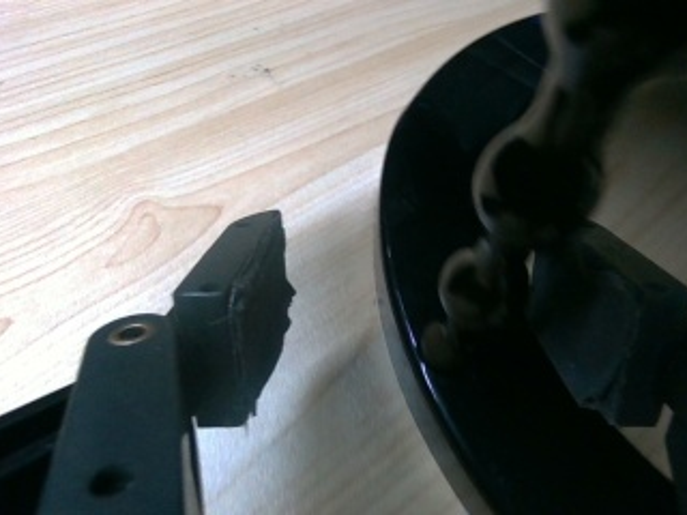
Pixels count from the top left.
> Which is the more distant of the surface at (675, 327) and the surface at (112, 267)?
Between the surface at (112, 267) and the surface at (675, 327), the one that lies farther from the camera is the surface at (112, 267).
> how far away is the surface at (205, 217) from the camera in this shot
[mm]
In camera coordinates, the surface at (205, 217) has a depth of 155 mm.
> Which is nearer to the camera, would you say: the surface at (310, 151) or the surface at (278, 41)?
Of the surface at (310, 151) and the surface at (278, 41), the shallower in depth is the surface at (310, 151).
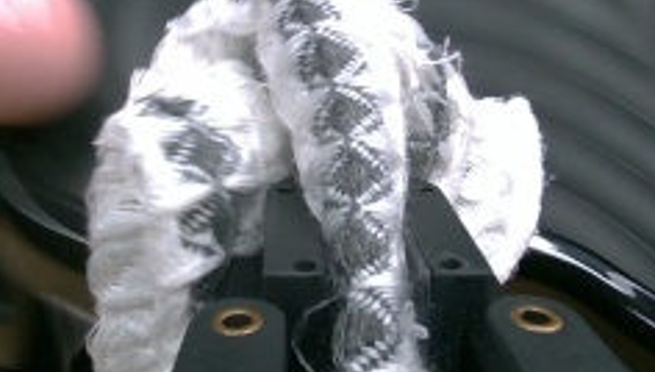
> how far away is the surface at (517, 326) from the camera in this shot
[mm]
In camera coordinates, the surface at (517, 326) has a depth of 67 mm.
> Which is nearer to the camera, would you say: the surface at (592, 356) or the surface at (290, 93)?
Of the surface at (592, 356) and the surface at (290, 93), the shallower in depth is the surface at (592, 356).
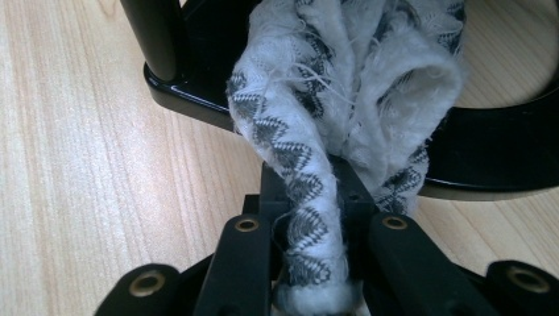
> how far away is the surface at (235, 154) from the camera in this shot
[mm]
In camera coordinates, the surface at (235, 154) has a depth of 118 mm.
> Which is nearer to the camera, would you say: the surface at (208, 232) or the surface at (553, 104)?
Of the surface at (208, 232) and the surface at (553, 104), the shallower in depth is the surface at (208, 232).
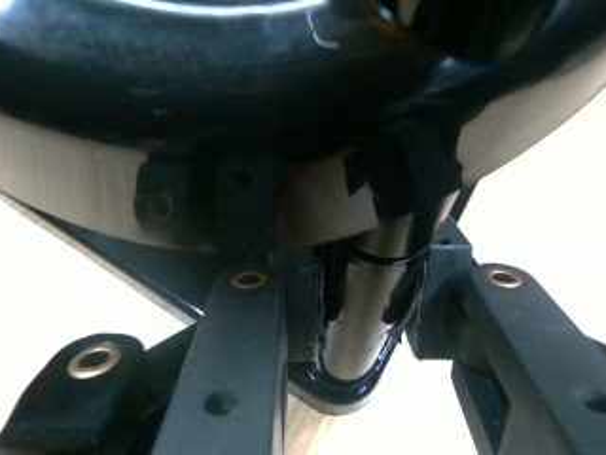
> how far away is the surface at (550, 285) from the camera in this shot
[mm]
In camera coordinates, the surface at (550, 285) has a depth of 140 mm.
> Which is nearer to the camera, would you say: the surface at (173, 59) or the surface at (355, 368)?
Of the surface at (173, 59) and the surface at (355, 368), the shallower in depth is the surface at (173, 59).
